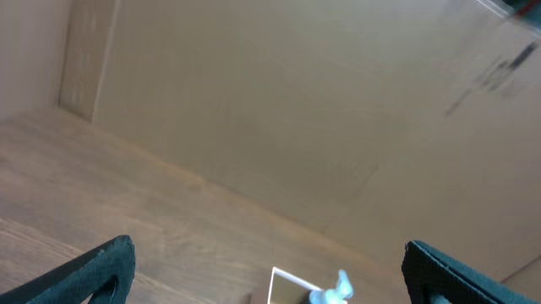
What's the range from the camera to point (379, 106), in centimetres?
~72.1 cm

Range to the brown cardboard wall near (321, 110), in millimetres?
~736 mm

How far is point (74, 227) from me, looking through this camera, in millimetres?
~543 mm

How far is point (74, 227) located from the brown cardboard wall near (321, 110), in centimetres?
~62.0 cm

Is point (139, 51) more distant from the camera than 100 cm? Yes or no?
No

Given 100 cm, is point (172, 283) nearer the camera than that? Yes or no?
Yes

